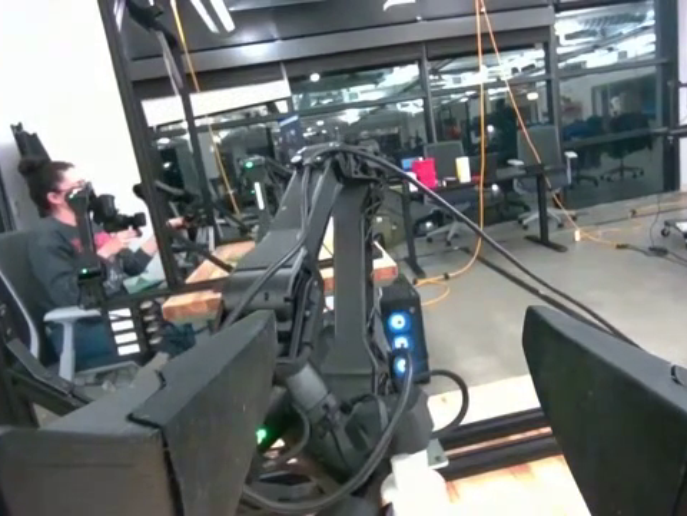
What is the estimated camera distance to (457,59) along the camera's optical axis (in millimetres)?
4496

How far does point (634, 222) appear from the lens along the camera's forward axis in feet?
14.529

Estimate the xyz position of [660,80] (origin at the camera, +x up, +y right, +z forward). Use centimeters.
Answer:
(177.5, 318.2, 445.1)

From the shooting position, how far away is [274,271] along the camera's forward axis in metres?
0.356

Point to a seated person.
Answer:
(69,258)

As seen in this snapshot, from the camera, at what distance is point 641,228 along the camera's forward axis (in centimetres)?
417.1

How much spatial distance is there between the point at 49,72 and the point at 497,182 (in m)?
3.458

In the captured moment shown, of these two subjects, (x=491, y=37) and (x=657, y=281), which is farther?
(x=491, y=37)

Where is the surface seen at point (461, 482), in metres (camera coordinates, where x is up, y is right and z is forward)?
(-0.260, 0.138, 0.535)

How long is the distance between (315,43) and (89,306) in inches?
145.44

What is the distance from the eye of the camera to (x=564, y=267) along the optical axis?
144.09 inches

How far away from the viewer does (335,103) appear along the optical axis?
15.246 ft

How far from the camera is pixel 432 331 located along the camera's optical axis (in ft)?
9.720

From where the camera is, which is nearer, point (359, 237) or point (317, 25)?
point (359, 237)

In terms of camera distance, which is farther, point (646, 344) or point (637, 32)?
point (637, 32)

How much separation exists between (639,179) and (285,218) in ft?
17.388

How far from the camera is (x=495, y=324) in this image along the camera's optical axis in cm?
289.5

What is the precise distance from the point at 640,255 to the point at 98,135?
4.018 meters
